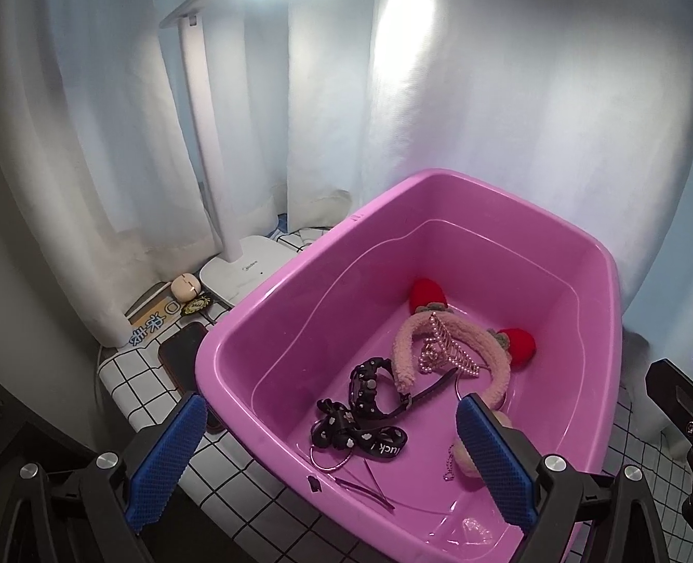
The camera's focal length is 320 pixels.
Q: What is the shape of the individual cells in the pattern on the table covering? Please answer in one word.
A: Square
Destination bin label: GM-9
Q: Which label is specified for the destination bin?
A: The label is GM-9.
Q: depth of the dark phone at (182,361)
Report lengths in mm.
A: 366
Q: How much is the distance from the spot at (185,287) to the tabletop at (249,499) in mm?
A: 325
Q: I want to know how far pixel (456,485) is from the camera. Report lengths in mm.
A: 269
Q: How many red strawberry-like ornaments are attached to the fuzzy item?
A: There are two red ornaments.
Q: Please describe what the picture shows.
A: The picture shows a pink plastic tub holding a fuzzy headband and several small accessories on a grid-patterned surface, with a white stand and pale curtains behind it and blue-padded gripper fingers in the foreground.
